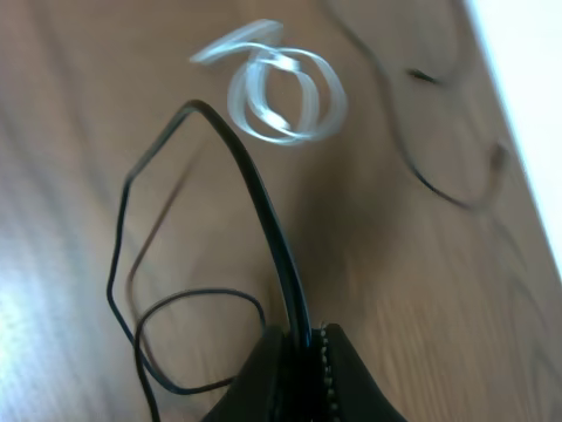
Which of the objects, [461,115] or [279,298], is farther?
[461,115]

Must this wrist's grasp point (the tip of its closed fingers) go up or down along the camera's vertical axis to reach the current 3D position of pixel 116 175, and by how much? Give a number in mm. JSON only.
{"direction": "up", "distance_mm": 66}

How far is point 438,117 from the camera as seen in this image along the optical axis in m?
0.50

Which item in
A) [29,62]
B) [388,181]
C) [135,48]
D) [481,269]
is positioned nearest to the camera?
[29,62]

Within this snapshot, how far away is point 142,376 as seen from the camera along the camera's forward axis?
1.132 ft

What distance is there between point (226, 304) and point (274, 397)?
31.9 cm

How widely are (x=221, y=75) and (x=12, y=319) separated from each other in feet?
0.94

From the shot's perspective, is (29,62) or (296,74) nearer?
(29,62)

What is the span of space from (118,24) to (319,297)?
1.100ft

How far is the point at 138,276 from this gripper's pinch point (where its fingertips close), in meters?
0.29

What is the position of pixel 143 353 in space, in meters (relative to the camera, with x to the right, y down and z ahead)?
(-0.122, 0.127, 0.347)

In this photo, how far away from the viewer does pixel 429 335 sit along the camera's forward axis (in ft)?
1.52

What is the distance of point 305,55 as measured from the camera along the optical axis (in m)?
0.43

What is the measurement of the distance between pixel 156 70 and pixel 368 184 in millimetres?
259

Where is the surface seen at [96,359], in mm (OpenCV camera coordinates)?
(-157, 127, 333)

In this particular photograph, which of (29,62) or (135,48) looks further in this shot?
(135,48)

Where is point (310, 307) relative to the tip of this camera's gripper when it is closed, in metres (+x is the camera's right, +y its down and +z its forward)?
(0.028, 0.070, 0.314)

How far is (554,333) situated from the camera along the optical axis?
550mm

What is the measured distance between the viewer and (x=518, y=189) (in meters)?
0.55

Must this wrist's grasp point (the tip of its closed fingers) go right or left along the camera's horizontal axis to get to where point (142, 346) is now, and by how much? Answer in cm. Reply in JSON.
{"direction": "left", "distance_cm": 12.9}

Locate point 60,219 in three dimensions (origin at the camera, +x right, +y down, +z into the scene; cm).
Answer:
(-18.7, 0.8, 33.4)

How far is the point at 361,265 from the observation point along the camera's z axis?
437 mm

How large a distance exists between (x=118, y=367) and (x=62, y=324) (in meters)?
0.06

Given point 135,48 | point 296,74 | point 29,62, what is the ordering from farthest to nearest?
point 296,74, point 135,48, point 29,62

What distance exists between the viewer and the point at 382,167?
1.510 feet

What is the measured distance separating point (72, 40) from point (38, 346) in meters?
0.26

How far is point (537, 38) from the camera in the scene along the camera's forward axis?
472 mm
